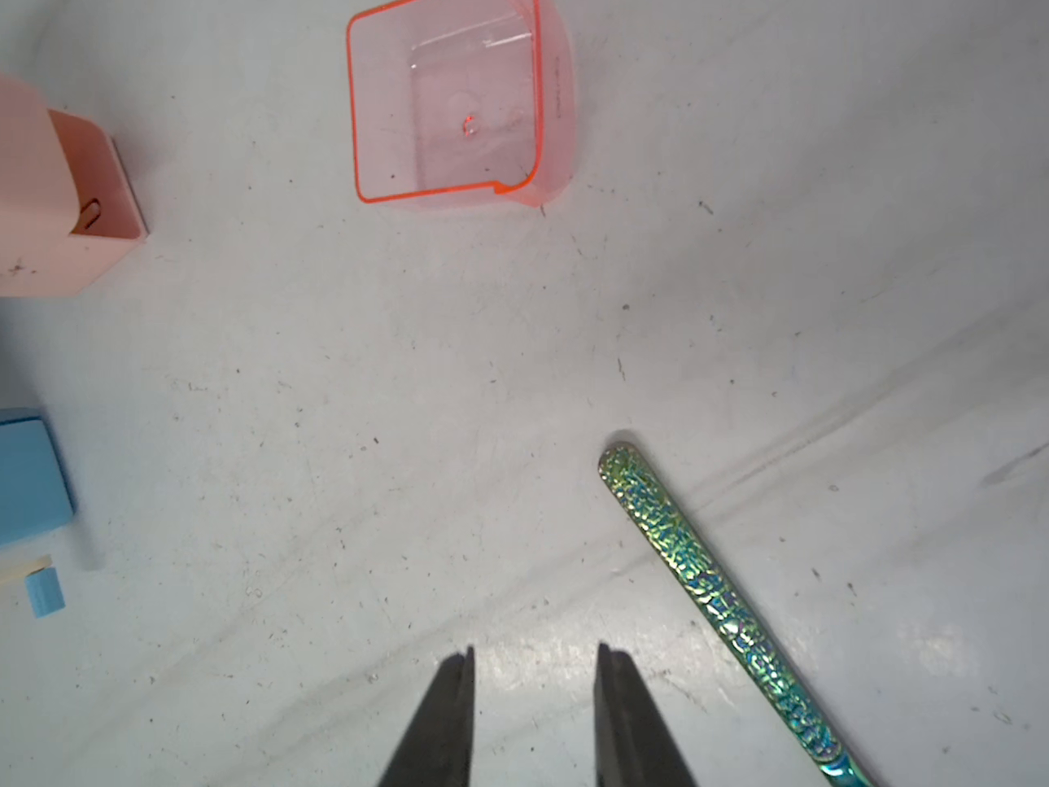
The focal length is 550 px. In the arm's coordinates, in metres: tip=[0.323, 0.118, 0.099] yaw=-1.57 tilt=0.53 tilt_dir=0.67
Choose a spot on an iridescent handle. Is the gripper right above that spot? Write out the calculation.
Iridescent handle: pixel (631, 478)
Going straight down, the gripper lands at: (630, 527)
Error right in the image: about 0.001 m
Error up in the image: about 0.016 m
Image right, in the arm's axes = (cos(yaw), sin(yaw)) = (cos(-1.57), sin(-1.57)) = (0.001, -1.000)
Image up, in the arm's axes = (-sin(yaw), cos(yaw)) = (1.000, 0.001)
Move = error right * image right + error up * image up = 0.001 * (0.001, -1.000) + 0.016 * (1.000, 0.001) = (0.016, -0.001) m
Goal = tip + move = (0.323, 0.118) + (0.016, -0.001) = (0.339, 0.117) m
Distance to move = sqrt(0.016^2 + (-0.001)^2) = 0.016 m
Lined up (within 0.02 m)? 0.016 < 0.02, so yes
